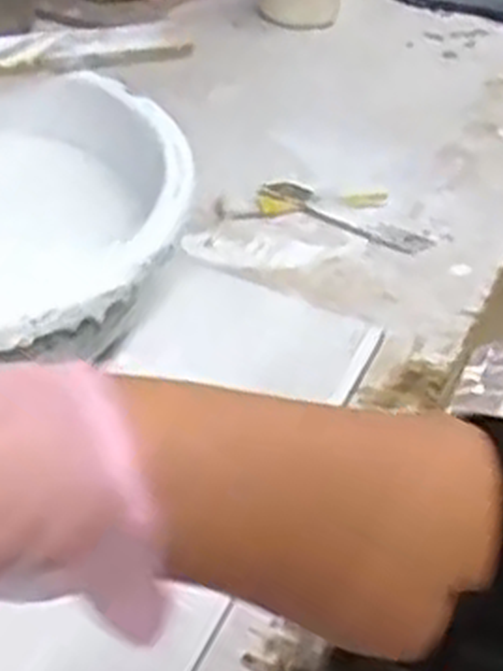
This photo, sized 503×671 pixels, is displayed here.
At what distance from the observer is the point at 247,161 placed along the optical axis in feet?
2.309

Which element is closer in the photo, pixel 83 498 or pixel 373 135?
pixel 83 498

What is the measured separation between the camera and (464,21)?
2.876ft

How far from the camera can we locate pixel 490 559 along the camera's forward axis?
28.9cm

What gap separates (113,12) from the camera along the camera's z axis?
0.850m

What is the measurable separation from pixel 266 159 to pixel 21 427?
46.4 cm

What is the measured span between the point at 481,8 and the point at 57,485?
29.84 inches

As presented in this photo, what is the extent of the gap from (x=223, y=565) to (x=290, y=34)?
61.4 centimetres

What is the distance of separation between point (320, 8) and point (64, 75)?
349mm

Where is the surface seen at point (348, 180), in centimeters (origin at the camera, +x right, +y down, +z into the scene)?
(6.0, -9.5, 67.4)

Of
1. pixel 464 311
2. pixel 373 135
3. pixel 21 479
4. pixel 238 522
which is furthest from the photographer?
pixel 373 135

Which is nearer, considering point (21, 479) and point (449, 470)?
point (21, 479)

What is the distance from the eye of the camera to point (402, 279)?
0.595 m

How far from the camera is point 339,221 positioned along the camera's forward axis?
0.631m

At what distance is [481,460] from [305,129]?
458mm

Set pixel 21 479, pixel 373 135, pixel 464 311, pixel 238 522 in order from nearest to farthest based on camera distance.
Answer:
pixel 21 479 < pixel 238 522 < pixel 464 311 < pixel 373 135

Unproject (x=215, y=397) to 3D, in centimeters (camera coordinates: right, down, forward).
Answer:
(-0.9, 1.6, 29.7)

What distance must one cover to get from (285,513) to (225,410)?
31 mm

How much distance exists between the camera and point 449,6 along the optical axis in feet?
2.957

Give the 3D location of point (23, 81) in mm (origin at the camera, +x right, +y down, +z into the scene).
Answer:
(-113, -126, 554)

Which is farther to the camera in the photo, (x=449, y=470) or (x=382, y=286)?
(x=382, y=286)

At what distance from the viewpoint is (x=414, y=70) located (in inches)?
31.91

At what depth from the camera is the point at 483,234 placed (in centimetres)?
63.0
